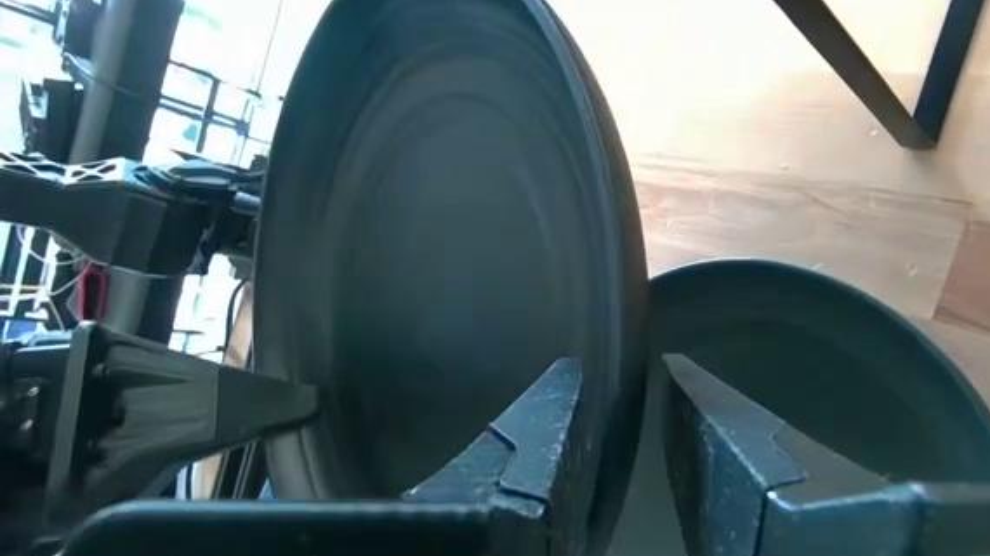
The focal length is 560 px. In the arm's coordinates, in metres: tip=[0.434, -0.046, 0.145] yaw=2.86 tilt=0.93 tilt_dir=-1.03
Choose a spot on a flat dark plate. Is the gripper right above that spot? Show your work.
Flat dark plate: at (817, 388)
Going straight down, the gripper lands at: (620, 380)
Error right in the image: about -0.016 m, after correcting for the viewing angle (in raw pixels, the point is right of the landing spot)
Error up in the image: about 0.003 m
Image right, in the arm's axes = (cos(yaw), sin(yaw)) = (cos(2.86), sin(2.86)) = (-0.961, 0.278)
Image up, in the arm's axes = (-sin(yaw), cos(yaw)) = (-0.278, -0.961)
Move = error right * image right + error up * image up = -0.016 * (-0.961, 0.278) + 0.003 * (-0.278, -0.961) = (0.015, -0.007) m
Target = tip + move = (0.434, -0.046) + (0.015, -0.007) = (0.449, -0.053) m
Length of the move = sqrt(0.015^2 + (-0.007)^2) = 0.017 m
Lined up (within 0.02 m)? 0.017 < 0.02, so yes
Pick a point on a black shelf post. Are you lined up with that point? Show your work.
Black shelf post: at (947, 58)
Going straight down, the gripper lands at: (620, 380)
Error right in the image: about 0.042 m
Error up in the image: about 0.125 m
Image right, in the arm's axes = (cos(yaw), sin(yaw)) = (cos(2.86), sin(2.86)) = (-0.961, 0.278)
Image up, in the arm's axes = (-sin(yaw), cos(yaw)) = (-0.278, -0.961)
Move = error right * image right + error up * image up = 0.042 * (-0.961, 0.278) + 0.125 * (-0.278, -0.961) = (-0.075, -0.108) m
Target = tip + move = (0.434, -0.046) + (-0.075, -0.108) = (0.359, -0.154) m
Length of the move = sqrt((-0.075)^2 + (-0.108)^2) = 0.131 m
Lined up (within 0.02 m)? 0.131 >= 0.02, so no
